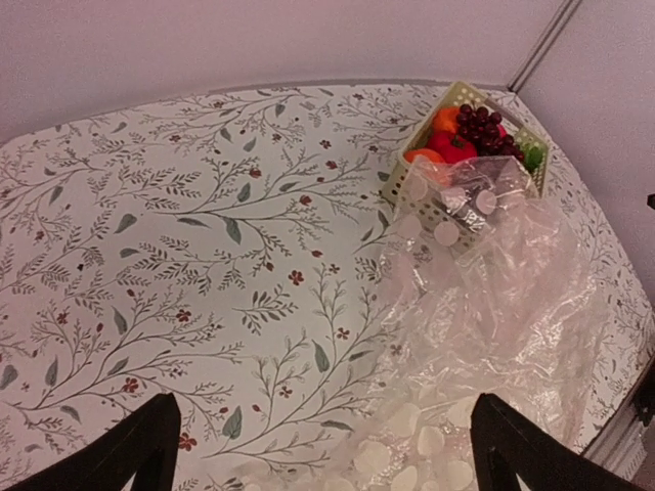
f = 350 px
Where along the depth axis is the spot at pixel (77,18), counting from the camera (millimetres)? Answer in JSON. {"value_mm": 307}
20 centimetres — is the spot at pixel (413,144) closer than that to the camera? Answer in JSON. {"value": false}
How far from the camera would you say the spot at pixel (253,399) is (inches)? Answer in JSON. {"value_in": 12.1}
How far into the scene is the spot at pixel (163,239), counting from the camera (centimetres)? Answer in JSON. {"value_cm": 36.4}
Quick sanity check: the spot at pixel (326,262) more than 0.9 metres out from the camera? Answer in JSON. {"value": false}
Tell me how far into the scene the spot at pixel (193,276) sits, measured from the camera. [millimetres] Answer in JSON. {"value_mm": 353}
